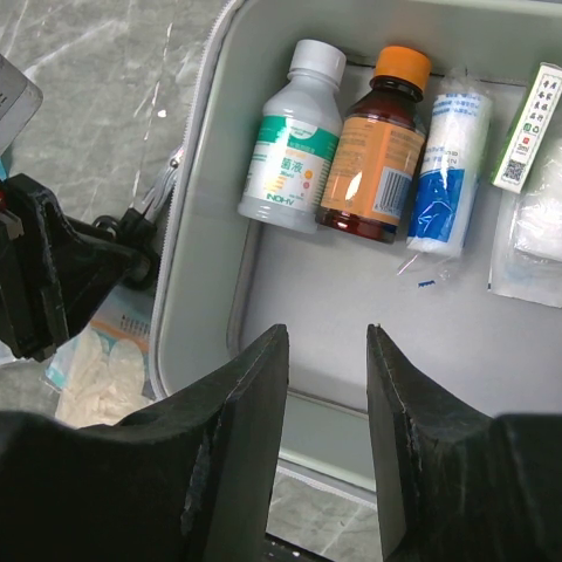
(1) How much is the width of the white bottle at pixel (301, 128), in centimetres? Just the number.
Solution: 4.1
